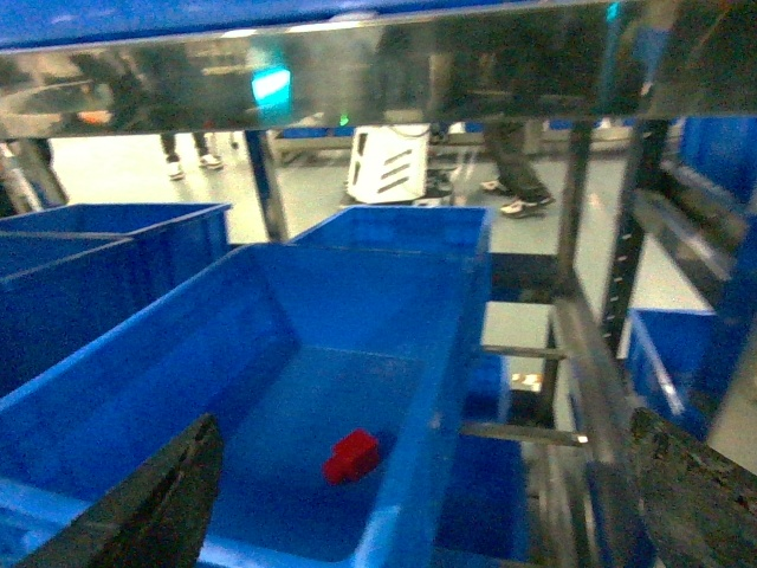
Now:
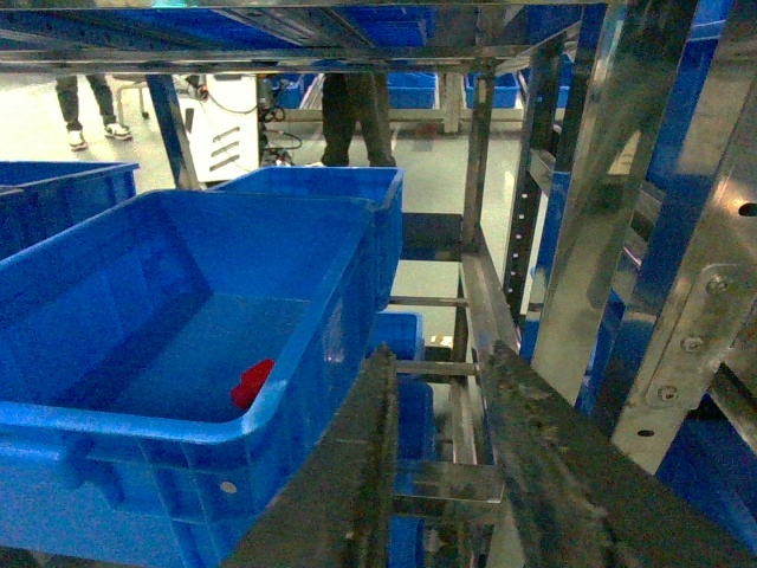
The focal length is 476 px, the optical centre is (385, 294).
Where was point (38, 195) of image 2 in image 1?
[144, 241]
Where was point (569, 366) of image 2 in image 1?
hidden
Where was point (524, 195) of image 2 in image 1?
[625, 236]
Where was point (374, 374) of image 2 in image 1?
on the gripper
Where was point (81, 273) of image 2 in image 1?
[181, 334]
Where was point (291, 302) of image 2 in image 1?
[380, 357]
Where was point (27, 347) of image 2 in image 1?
[133, 411]
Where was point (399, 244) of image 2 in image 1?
[488, 289]
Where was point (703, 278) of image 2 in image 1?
out of view
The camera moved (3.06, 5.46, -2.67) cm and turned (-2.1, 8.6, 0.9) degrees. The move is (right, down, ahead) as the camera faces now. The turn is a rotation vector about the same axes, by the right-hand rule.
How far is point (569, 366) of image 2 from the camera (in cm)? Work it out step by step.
Same point in image 1: hidden, so can't triangulate
Estimated depth ≈ 31.3 cm
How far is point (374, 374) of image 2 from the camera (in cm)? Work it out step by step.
Same point in image 1: it moves with the camera, so can't triangulate
Estimated depth ≈ 8.8 cm
